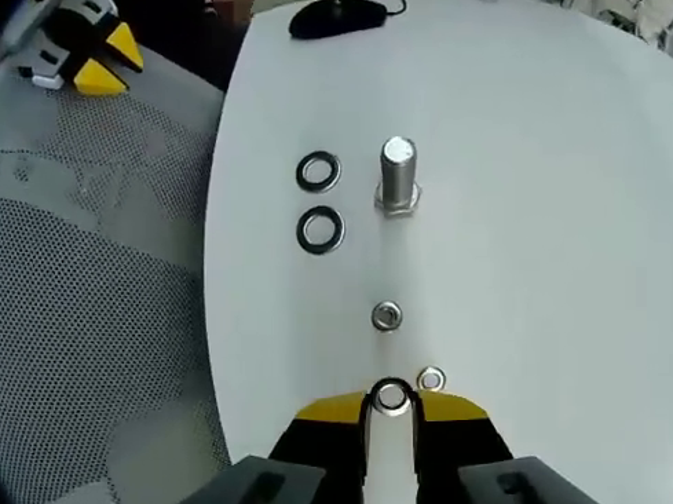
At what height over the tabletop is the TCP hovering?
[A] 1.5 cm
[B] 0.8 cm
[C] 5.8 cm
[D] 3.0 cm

[C] 5.8 cm

